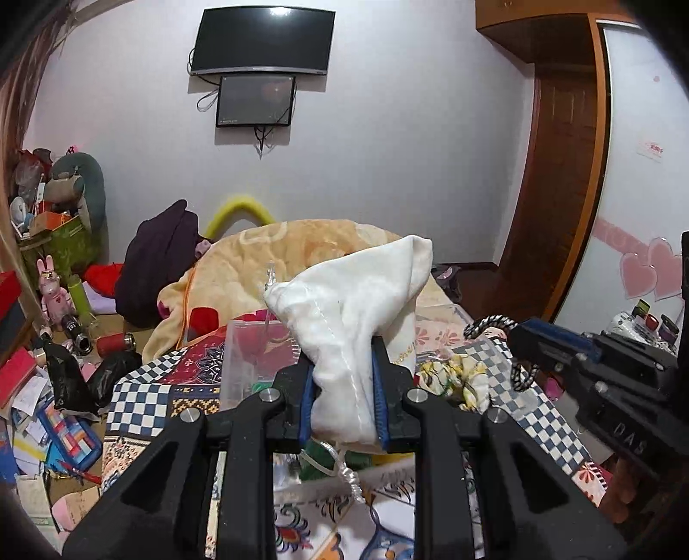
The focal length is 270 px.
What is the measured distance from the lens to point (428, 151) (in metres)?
1.553

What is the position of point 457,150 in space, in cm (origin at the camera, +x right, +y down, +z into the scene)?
(80.0, -90.9, 160.5)

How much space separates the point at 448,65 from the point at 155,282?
6.600ft

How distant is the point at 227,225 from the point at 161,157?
22.98 inches

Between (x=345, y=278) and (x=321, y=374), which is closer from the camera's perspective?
(x=321, y=374)

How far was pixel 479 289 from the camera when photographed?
198.8cm

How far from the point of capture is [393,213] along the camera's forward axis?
5.615 feet

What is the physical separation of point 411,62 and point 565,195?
56.61 inches

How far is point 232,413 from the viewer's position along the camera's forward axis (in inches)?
2.85

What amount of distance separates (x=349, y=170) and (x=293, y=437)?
157.1 centimetres

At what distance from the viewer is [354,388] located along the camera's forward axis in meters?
0.090

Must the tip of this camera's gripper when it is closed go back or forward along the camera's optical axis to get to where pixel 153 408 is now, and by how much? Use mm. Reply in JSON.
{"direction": "forward", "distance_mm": 72}

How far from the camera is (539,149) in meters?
1.547

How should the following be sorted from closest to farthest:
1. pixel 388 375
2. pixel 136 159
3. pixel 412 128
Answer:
1. pixel 388 375
2. pixel 136 159
3. pixel 412 128

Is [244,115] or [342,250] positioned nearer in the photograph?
[342,250]

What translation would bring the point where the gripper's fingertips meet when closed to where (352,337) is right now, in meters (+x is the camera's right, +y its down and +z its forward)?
(0.003, -0.011, -0.024)

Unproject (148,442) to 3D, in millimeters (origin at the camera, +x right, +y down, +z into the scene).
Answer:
(-193, 161, 167)

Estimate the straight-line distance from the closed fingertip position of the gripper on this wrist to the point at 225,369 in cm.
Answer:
11.4

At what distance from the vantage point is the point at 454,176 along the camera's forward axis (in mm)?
1704

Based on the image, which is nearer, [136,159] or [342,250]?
[342,250]

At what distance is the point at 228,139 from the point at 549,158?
89.55 inches

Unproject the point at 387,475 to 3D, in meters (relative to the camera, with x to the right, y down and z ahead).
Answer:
(0.029, 0.137, 0.145)

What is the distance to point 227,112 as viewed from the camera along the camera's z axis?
104.4cm

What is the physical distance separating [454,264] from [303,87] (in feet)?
5.834

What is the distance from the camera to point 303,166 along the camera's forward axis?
1391 millimetres

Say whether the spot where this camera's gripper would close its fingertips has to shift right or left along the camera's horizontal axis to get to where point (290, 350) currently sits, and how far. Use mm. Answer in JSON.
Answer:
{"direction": "left", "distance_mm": 56}

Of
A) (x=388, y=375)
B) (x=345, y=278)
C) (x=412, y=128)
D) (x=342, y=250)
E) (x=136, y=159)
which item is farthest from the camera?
(x=412, y=128)
